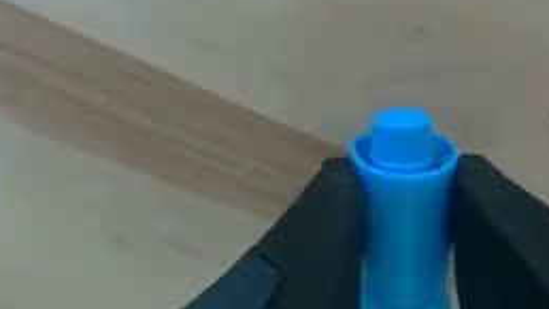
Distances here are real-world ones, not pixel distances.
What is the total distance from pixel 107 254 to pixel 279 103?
0.146ft

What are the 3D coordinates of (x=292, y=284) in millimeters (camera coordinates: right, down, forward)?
(2, 12, 69)

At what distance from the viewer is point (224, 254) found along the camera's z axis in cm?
13.1

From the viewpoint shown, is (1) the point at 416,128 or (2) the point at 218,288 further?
(1) the point at 416,128

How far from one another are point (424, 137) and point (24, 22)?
0.07 meters

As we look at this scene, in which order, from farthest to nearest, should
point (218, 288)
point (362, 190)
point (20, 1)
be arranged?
point (20, 1) > point (362, 190) > point (218, 288)

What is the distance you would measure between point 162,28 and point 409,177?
4.9cm

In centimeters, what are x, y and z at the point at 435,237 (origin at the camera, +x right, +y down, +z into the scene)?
(2.4, 1.2, 10.3)

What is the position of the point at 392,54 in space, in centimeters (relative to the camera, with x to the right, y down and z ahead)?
(1.9, -1.7, 11.2)

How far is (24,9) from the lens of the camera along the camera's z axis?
121 millimetres

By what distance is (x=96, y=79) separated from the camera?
0.404ft

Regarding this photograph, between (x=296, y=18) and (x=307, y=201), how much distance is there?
3.7 centimetres

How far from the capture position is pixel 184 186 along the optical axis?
128 millimetres

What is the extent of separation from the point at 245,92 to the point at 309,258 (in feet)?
0.17

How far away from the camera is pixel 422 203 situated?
100mm

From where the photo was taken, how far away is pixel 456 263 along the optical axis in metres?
0.10

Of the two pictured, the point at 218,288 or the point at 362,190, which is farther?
the point at 362,190

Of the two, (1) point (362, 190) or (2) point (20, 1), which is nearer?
(1) point (362, 190)

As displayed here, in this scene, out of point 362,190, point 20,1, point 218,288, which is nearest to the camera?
point 218,288

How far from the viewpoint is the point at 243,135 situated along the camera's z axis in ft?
0.40

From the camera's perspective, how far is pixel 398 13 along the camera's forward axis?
110mm

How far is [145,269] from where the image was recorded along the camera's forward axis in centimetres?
13.5
